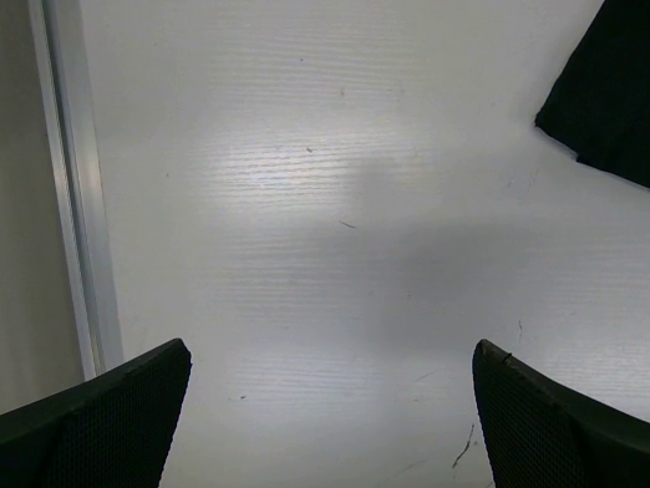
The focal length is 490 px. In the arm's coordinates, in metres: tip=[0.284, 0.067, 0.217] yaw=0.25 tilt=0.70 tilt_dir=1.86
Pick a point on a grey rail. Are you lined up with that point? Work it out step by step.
Grey rail: pixel (74, 237)
Where the gripper would land if lowered straight down: (351, 262)
Gap right in the image ≈ -0.208 m
Gap up in the image ≈ 0.018 m
Image right, in the arm's axes = (cos(yaw), sin(yaw)) = (cos(0.25), sin(0.25)) = (0.969, 0.247)
Image up, in the arm's axes = (-sin(yaw), cos(yaw)) = (-0.247, 0.969)
Move = gap right × image right + gap up × image up = -0.208 × (0.969, 0.247) + 0.018 × (-0.247, 0.969) = (-0.206, -0.034) m
Goal = tip + move = (0.284, 0.067) + (-0.206, -0.034) = (0.078, 0.033) m
Length of the move = √((-0.206)² + (-0.034)²) = 0.209 m
Lined up (within 0.02 m)? 0.209 ≥ 0.02, so no
